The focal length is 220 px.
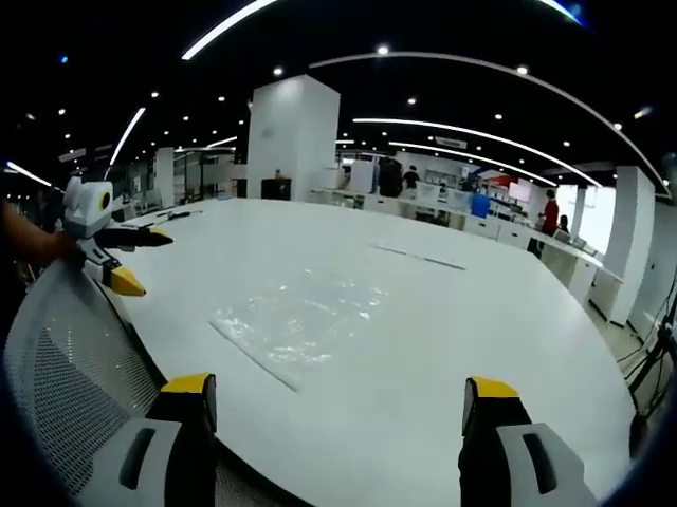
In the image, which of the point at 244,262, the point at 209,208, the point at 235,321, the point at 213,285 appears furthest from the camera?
the point at 209,208

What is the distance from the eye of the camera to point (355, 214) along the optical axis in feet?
3.79

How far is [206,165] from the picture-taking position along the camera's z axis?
15.219 ft

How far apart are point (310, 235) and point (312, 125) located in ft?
8.48

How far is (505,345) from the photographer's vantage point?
0.836 ft

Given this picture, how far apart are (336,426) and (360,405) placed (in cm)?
3.3

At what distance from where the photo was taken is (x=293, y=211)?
112.1 centimetres

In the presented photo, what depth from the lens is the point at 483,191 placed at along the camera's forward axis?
4419 millimetres

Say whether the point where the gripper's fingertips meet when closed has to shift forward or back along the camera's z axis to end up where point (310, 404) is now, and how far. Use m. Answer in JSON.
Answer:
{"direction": "forward", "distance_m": 0.055}

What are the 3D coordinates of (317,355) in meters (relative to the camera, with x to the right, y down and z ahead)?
(-0.024, 0.098, 0.244)

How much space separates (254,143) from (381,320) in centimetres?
316.2

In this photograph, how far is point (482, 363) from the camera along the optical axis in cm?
22.8

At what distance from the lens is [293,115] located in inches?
90.47

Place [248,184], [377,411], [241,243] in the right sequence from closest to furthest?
[377,411]
[241,243]
[248,184]

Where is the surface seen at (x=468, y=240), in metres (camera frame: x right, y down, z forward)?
(0.581, -0.137, 0.877)

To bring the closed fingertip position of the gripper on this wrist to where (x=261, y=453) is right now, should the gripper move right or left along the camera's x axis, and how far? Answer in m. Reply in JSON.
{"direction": "left", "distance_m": 0.073}

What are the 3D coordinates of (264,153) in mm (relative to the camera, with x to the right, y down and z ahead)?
(-989, -1575, 2581)

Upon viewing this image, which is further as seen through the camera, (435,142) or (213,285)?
(435,142)

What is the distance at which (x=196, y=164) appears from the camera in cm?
464.1

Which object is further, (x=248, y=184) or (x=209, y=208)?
(x=248, y=184)

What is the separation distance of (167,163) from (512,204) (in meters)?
8.55

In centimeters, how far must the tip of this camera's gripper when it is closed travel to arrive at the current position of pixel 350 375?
10.8

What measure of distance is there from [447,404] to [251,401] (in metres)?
0.20

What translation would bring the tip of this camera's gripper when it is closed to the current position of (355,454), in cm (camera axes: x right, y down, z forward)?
(0.3, 9.4, 0.8)

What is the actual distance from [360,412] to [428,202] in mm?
2449

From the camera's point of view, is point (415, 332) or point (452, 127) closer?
point (415, 332)

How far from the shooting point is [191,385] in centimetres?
7.5
